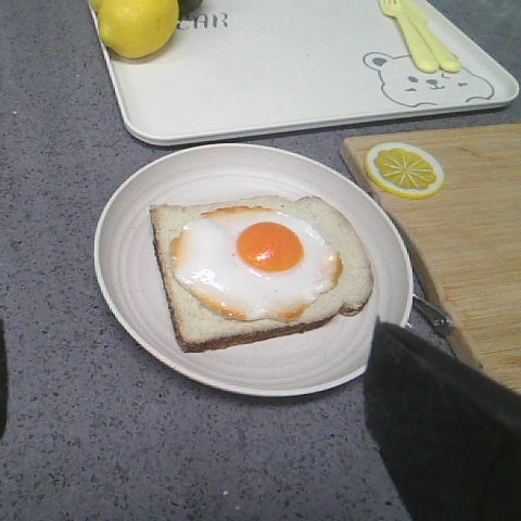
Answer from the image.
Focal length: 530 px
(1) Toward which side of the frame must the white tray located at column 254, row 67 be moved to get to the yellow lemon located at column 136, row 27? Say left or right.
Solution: left
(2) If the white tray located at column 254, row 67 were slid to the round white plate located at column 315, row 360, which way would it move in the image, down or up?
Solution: down
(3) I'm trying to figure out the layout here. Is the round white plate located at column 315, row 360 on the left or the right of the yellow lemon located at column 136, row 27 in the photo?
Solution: right
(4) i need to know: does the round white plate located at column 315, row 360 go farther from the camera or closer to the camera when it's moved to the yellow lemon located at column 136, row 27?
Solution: farther
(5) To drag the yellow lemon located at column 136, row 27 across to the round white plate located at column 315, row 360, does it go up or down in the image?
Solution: down
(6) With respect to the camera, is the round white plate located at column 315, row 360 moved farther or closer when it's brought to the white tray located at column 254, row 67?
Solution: farther
